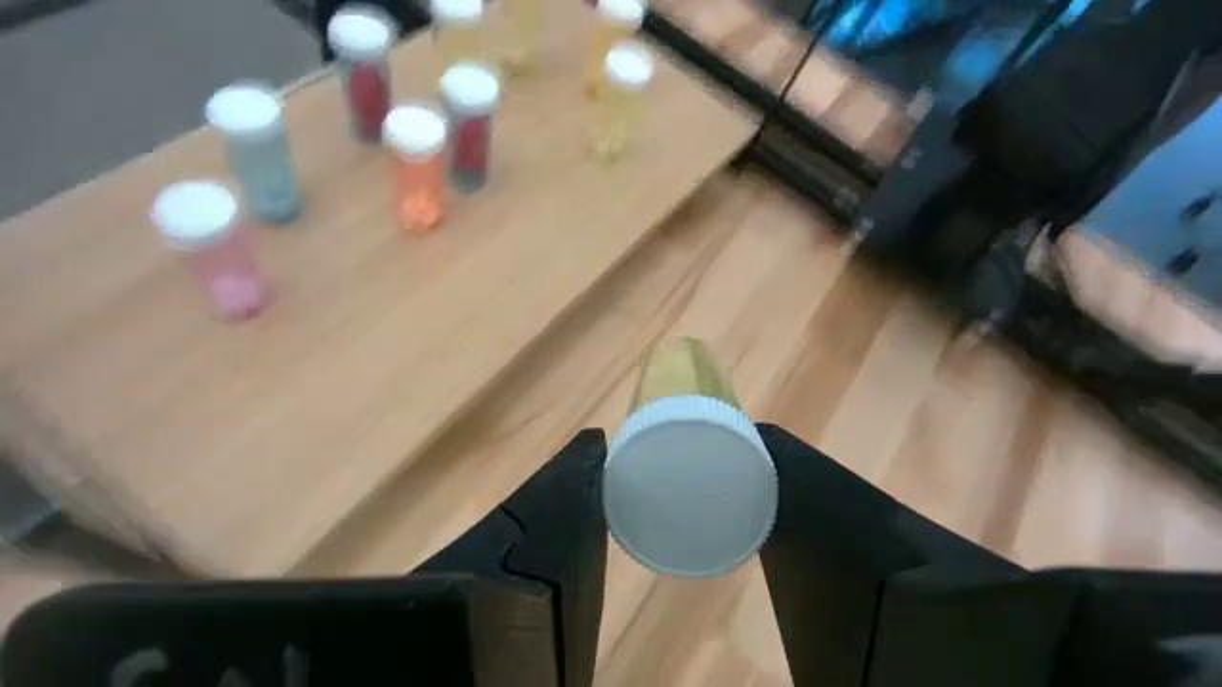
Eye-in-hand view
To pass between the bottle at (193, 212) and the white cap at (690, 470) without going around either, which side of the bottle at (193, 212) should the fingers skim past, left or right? right
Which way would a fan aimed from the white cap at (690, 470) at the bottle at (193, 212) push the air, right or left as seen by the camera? left
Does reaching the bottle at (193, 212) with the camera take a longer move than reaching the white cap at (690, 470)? yes
